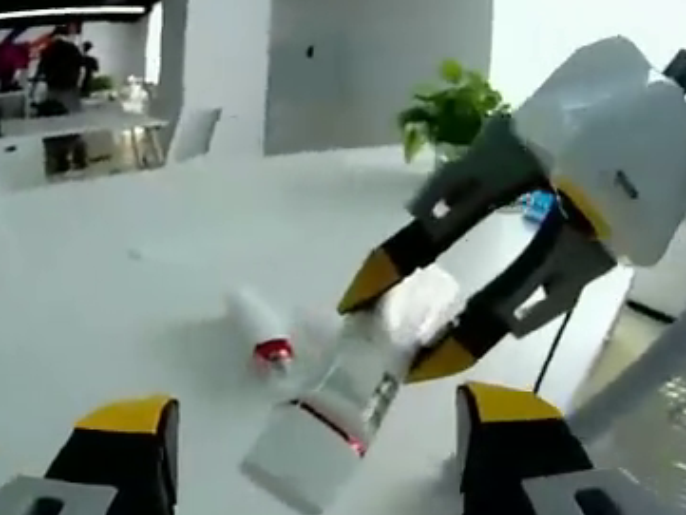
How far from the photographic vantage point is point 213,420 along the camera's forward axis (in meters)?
0.33

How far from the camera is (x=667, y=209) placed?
0.09m

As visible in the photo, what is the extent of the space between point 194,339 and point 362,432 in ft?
1.07

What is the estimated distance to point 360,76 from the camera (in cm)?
309.1

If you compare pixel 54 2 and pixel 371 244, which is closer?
pixel 371 244

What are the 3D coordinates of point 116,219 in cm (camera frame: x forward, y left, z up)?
(72.4, 45.6, 6.7)

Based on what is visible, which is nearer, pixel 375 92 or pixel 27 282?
pixel 27 282

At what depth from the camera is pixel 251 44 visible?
110.12 inches

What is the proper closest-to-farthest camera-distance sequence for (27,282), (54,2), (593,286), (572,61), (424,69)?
(572,61), (27,282), (593,286), (424,69), (54,2)

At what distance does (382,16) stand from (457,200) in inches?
126.07

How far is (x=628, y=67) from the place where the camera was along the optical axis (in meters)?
0.10

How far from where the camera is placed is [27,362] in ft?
1.08

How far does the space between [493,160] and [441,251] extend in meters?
0.05

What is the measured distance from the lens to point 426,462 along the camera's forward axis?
30.5 centimetres

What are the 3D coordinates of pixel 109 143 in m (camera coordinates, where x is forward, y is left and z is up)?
(3.861, 2.631, 1.224)

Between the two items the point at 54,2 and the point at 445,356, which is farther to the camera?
the point at 54,2

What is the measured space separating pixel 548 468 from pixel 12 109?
4471 mm

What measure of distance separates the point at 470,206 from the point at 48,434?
37.2 centimetres

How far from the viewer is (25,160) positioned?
1.75 metres

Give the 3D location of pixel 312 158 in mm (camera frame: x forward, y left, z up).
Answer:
(1388, 106, 346)

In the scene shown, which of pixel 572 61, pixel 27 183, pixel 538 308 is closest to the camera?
pixel 572 61

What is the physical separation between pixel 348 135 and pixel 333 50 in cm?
79.1

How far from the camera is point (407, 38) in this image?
8.799 feet
